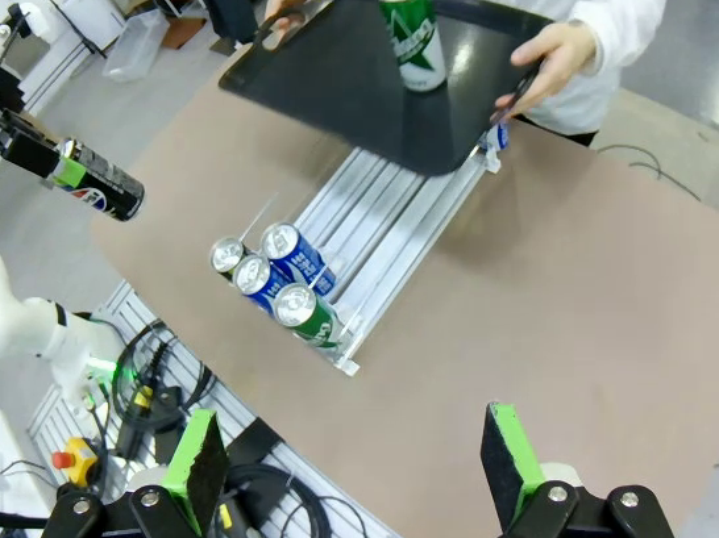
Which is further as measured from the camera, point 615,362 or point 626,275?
point 626,275

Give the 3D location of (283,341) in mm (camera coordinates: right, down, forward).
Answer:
(-109, 104, 682)

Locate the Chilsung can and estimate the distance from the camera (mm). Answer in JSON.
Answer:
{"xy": [412, 36], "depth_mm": 498}

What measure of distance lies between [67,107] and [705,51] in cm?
426.5

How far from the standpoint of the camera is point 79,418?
901mm

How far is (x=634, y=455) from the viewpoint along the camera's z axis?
47.2 centimetres

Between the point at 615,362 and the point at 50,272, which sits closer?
the point at 615,362

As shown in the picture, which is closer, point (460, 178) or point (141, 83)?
point (460, 178)

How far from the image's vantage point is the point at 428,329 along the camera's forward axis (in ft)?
2.040

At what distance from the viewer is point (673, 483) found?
17.32 inches

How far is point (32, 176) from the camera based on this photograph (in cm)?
295.6

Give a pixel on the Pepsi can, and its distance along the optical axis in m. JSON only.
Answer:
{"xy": [102, 182], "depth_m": 0.443}

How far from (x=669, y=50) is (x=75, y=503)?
8.107ft

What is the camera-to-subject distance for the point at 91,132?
9.371 ft

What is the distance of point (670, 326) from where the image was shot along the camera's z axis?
0.517 m

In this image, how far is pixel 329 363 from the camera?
25.42 inches

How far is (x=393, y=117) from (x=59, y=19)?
4177 millimetres

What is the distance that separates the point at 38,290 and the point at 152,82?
5.009ft

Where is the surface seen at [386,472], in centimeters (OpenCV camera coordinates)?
(3.3, 25.3, 56.0)

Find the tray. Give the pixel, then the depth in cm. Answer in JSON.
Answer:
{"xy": [352, 71], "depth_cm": 63.7}
